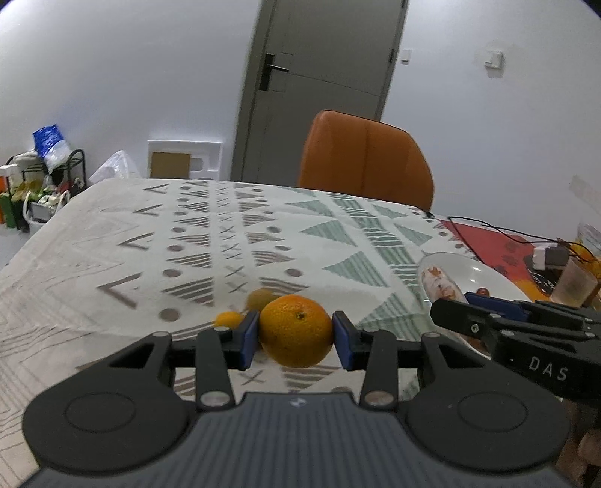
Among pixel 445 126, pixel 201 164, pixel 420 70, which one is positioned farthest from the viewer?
pixel 201 164

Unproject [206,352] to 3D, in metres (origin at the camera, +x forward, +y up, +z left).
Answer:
(0.082, -0.033, 0.029)

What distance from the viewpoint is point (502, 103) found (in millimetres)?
756

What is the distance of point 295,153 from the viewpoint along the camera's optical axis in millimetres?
1667

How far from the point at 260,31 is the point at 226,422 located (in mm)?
1728

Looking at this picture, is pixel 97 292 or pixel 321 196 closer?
pixel 97 292

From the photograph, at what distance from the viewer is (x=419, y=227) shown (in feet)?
1.615

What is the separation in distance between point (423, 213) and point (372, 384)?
0.582m

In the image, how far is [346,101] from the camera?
154.5 centimetres

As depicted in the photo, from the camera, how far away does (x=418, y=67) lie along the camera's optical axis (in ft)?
4.003

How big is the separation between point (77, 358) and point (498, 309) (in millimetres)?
309

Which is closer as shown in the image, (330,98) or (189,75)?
(189,75)

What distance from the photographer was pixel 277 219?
0.396 meters

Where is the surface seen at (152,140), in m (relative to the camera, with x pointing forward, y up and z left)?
(1.406, 0.659, 0.867)

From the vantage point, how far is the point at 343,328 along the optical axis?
4.76 inches

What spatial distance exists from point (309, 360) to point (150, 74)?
172.2cm

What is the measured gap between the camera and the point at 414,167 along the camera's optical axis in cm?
82.4

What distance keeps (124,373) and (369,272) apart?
0.302m

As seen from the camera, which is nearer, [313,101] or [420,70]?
[420,70]

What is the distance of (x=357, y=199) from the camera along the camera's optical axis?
0.550 meters

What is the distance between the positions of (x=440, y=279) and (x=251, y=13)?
5.550 ft

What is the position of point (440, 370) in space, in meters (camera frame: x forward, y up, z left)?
(0.067, -0.034, -0.040)

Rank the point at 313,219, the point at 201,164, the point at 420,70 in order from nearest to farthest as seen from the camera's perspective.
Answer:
the point at 313,219
the point at 420,70
the point at 201,164
